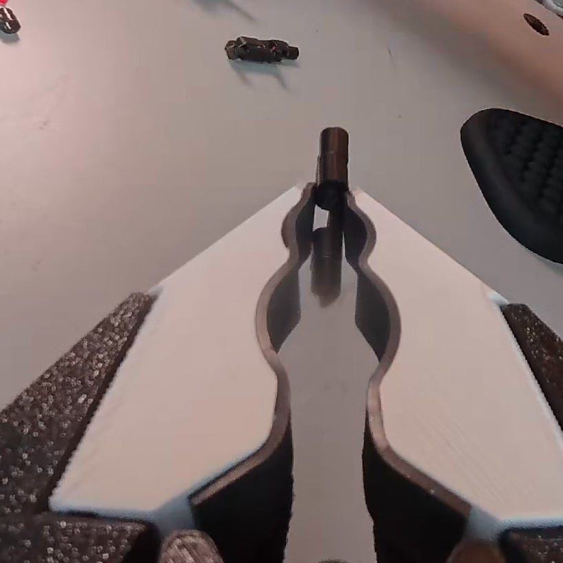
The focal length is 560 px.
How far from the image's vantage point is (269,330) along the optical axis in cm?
9.6

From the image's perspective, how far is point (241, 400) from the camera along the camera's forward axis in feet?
0.26

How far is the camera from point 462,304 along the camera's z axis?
9.3 cm

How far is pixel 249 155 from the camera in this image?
0.27 m

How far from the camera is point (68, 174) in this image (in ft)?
0.73

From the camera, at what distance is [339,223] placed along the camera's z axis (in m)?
0.14

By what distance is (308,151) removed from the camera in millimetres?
291
